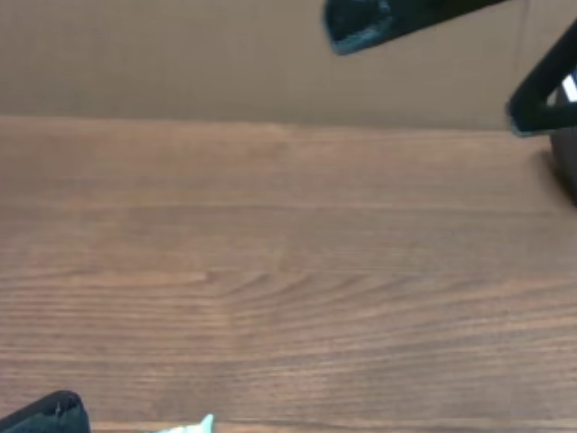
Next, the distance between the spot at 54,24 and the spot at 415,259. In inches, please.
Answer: Around 16.8 inches.
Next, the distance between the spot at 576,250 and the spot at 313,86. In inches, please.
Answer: Around 12.2 inches.
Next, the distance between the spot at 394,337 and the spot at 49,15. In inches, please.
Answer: Around 18.4 inches.
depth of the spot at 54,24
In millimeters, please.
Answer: I'd say 616 millimeters.
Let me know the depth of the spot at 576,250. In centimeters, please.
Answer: 41.2 centimeters, roughly.
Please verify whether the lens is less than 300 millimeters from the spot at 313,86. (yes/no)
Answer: no
